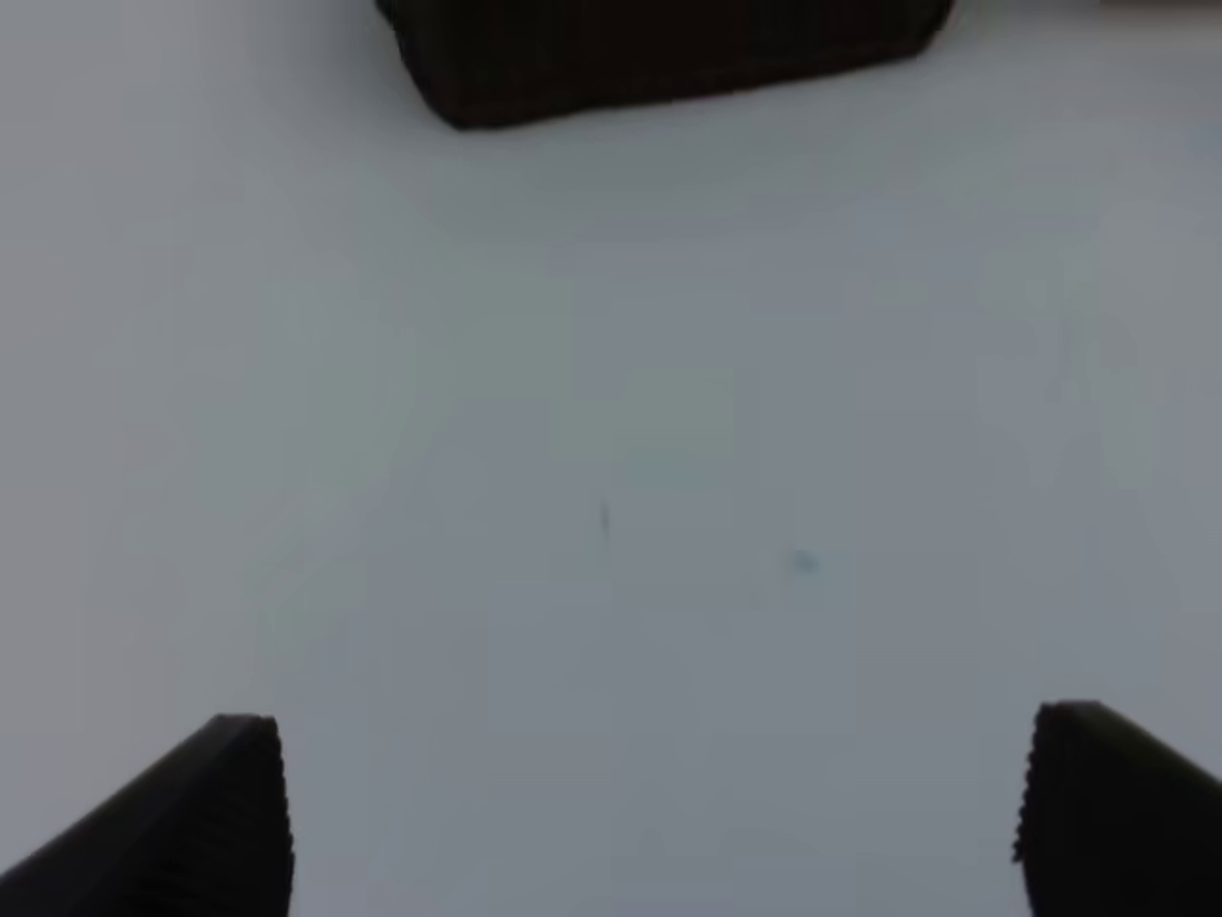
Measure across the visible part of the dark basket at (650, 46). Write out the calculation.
True span ≈ 21.1 cm
Opposite edges: (405, 64), (873, 64)
Span in pixels = 873 - 405 = 468 px
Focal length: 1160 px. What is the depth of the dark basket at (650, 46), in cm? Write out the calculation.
Depth = focal length * true span / span in pixels = 1160 * 21.1 / 468 = 52.3 cm
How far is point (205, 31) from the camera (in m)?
0.544
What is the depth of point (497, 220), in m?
0.492
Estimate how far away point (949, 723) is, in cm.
38.2
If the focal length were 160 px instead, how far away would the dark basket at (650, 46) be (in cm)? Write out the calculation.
Depth = focal length * true span / span in pixels = 160 * 21.1 / 468 = 7.2 cm
